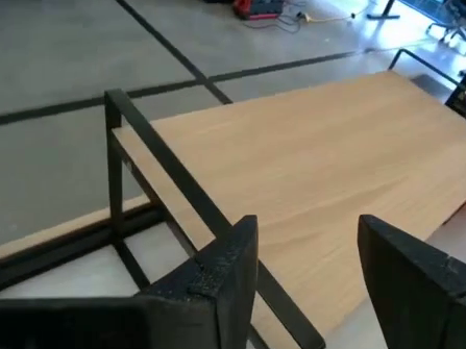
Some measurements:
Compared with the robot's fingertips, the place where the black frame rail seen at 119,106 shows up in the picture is higher.
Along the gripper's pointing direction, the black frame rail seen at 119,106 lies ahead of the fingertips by 113 mm.
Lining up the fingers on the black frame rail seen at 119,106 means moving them 109 mm left and 22 mm up.
